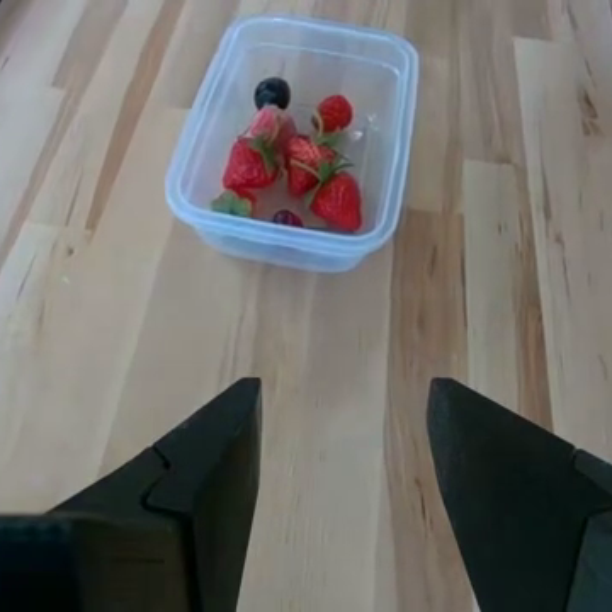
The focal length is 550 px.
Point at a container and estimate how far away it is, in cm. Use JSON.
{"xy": [337, 58], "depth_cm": 37.2}
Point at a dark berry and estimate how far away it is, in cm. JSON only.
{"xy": [272, 90], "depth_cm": 35.4}
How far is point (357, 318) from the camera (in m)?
0.304
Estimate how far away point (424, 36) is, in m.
0.422
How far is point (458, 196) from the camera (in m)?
0.348
